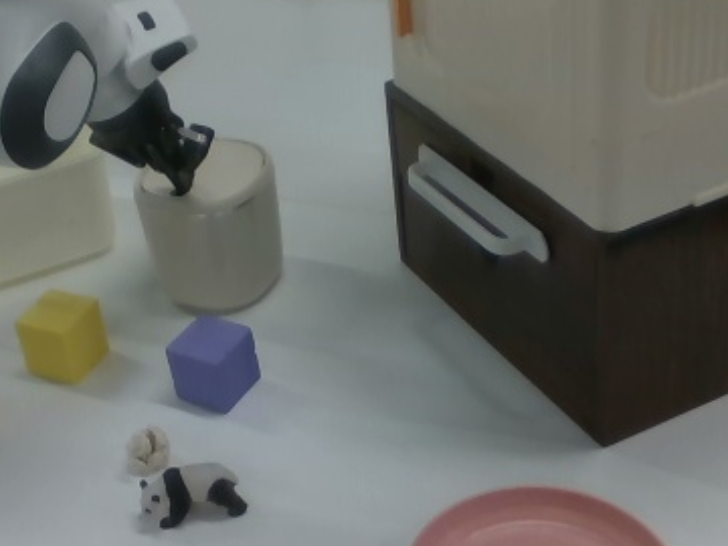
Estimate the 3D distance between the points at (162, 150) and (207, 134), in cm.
4.6
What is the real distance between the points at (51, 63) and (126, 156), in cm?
26.5
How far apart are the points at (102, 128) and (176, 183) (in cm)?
15.0
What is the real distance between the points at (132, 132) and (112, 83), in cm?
7.2
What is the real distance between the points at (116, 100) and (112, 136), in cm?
5.9
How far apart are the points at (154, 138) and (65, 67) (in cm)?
20.7
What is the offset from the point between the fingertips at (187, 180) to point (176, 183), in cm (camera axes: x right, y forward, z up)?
-0.9, -1.6, -0.3
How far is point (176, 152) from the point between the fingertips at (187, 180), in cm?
5.1
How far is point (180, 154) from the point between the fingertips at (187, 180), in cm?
5.4
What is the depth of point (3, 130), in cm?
89.3
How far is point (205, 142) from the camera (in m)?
1.108
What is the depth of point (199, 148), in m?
1.104
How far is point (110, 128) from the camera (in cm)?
105.6
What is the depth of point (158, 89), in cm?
106.9
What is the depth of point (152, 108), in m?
1.063
